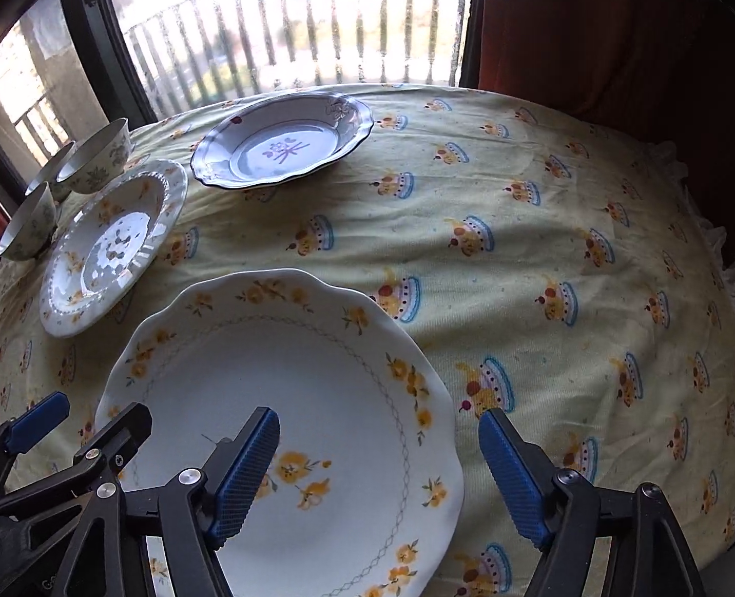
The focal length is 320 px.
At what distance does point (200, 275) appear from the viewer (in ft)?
0.73

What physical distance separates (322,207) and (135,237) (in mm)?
190

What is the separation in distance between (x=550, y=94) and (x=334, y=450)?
51.2cm

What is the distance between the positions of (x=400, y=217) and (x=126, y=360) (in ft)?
0.72

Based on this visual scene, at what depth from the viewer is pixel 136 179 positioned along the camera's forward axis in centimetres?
25.8

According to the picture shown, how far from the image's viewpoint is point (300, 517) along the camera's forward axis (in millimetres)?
137

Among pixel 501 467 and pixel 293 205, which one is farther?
pixel 293 205

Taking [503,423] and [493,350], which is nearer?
[503,423]

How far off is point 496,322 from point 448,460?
0.327 ft

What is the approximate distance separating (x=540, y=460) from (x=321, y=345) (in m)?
0.13

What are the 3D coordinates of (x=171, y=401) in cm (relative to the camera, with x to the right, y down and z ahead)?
(-12.6, 6.2, 16.5)

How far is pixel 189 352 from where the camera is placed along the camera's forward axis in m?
0.17

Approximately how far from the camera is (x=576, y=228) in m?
0.23

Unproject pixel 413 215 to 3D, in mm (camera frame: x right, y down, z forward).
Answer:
(36, -65, 240)

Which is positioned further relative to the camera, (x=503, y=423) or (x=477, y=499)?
(x=477, y=499)

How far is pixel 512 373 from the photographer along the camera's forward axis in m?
0.18

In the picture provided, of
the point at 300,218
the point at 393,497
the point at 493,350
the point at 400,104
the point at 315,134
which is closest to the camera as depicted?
the point at 393,497

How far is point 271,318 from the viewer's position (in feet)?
0.59

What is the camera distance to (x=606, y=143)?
0.31m

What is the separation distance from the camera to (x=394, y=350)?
155 mm

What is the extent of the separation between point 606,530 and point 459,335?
0.481ft

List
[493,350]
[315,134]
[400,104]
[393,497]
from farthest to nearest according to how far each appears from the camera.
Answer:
1. [400,104]
2. [315,134]
3. [493,350]
4. [393,497]

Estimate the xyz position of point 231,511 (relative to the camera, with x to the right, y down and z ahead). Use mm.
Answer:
(-37, 55, 64)
